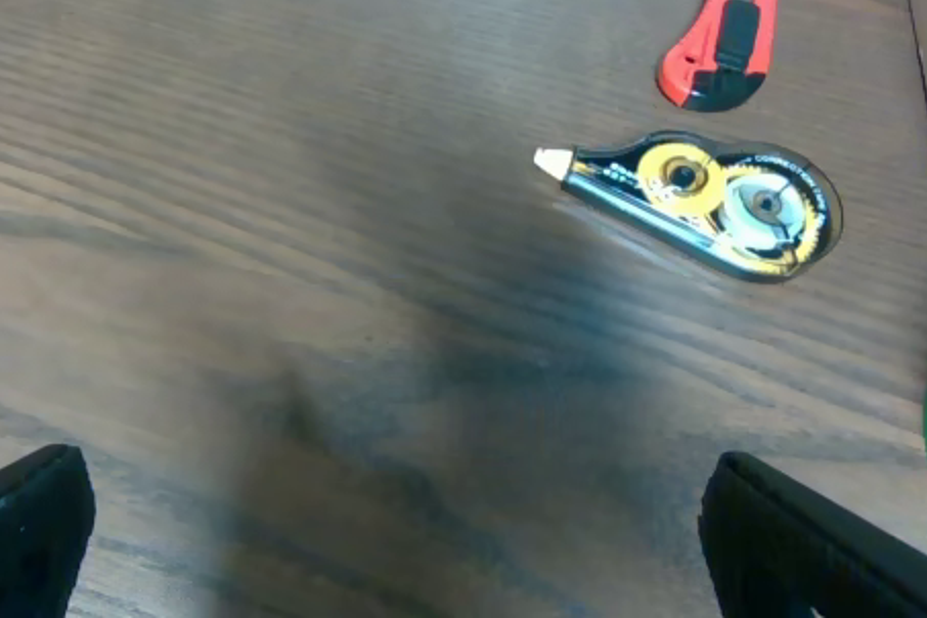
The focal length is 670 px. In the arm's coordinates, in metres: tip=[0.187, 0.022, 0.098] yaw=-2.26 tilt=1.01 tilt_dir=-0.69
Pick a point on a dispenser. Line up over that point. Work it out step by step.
Dispenser: pixel (707, 199)
Going straight down, the gripper lands at: (385, 573)
Gap right in the image ≈ 0.115 m
Gap up in the image ≈ 0.125 m
Image right, in the arm's axes = (cos(yaw), sin(yaw)) = (cos(-2.26), sin(-2.26)) = (-0.636, -0.772)
Image up, in the arm's axes = (-sin(yaw), cos(yaw)) = (0.772, -0.636)
Move = gap right × image right + gap up × image up = 0.115 × (-0.636, -0.772) + 0.125 × (0.772, -0.636) = (0.023, -0.168) m
New position = tip + move = (0.187, 0.022) + (0.023, -0.168) = (0.210, -0.146) m
Distance to move = √(0.023² + (-0.168)²) = 0.170 m
Already lined up (within 0.02 m)? 0.170 ≥ 0.02, so no
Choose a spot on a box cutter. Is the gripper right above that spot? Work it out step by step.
Box cutter: pixel (733, 5)
Going straight down, the gripper lands at: (385, 573)
Gap right in the image ≈ 0.149 m
Gap up in the image ≈ 0.226 m
Image right, in the arm's axes = (cos(yaw), sin(yaw)) = (cos(-2.26), sin(-2.26)) = (-0.636, -0.772)
Image up, in the arm's axes = (-sin(yaw), cos(yaw)) = (0.772, -0.636)
Move = gap right × image right + gap up × image up = 0.149 × (-0.636, -0.772) + 0.226 × (0.772, -0.636) = (0.080, -0.259) m
New position = tip + move = (0.187, 0.022) + (0.080, -0.259) = (0.267, -0.237) m
Distance to move = √(0.080² + (-0.259)²) = 0.271 m
Lined up (within 0.02 m)? 0.271 ≥ 0.02, so no
